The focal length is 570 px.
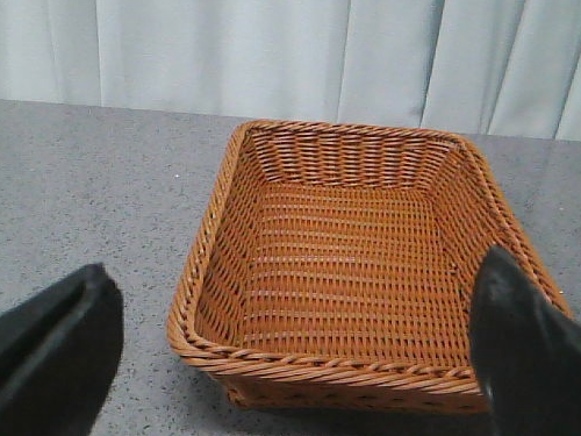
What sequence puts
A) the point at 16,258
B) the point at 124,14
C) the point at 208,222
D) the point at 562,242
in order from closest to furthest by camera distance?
the point at 208,222 → the point at 16,258 → the point at 562,242 → the point at 124,14

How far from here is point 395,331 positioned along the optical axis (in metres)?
0.412

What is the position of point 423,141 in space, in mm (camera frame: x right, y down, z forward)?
(137, -79, 580)

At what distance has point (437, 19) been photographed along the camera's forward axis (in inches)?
27.36

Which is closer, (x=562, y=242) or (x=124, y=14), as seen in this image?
(x=562, y=242)

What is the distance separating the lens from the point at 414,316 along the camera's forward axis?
428mm

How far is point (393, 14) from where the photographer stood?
69.0cm

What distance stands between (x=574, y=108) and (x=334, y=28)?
346 millimetres

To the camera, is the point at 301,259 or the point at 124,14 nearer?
the point at 301,259

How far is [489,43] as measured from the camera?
27.79 inches

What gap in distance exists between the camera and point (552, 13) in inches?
27.15

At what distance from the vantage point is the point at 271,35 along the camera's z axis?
716 millimetres

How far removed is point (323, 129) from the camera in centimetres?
58.2

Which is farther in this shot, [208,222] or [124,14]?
[124,14]

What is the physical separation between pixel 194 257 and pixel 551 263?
0.329 metres

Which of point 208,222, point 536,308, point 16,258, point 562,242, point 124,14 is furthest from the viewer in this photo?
point 124,14

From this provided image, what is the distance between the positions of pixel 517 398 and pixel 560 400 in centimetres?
1.1

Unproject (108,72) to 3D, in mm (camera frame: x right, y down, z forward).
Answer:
(-235, -188, 739)

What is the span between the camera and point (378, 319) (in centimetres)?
42.2

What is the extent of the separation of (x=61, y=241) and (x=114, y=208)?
0.064m

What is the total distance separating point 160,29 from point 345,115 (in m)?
0.263

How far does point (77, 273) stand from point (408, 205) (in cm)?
49.8

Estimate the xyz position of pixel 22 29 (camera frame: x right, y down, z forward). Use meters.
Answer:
(-0.331, -0.234, 0.711)
